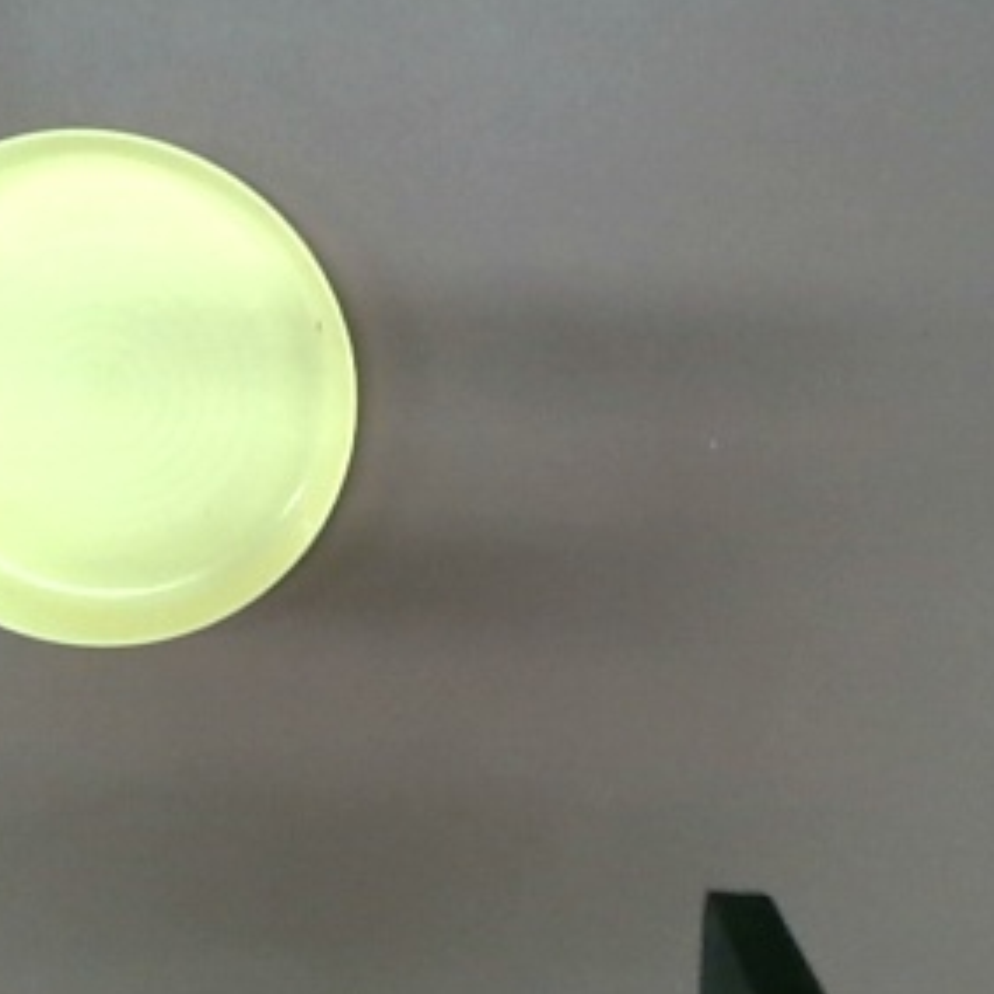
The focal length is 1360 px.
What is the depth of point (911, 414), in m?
0.493
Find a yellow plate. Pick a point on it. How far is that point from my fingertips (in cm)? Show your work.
Where the fingertips would meet: pixel (315, 918), depth ≈ 16.4 cm
Yellow plate: pixel (89, 348), depth ≈ 48.4 cm
Ahead = object depth − fingertip depth = 48.4 − 16.4 = 32.0 cm
Right of the fingertips ≈ -10.2 cm
Down from the fingertips ≈ -8.7 cm
Total distance = √(ahead² + right² + down²) = √(32.0² + (-10.2)² + (-8.7)²) = 34.7 cm
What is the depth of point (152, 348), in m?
0.484
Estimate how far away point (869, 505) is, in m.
0.500
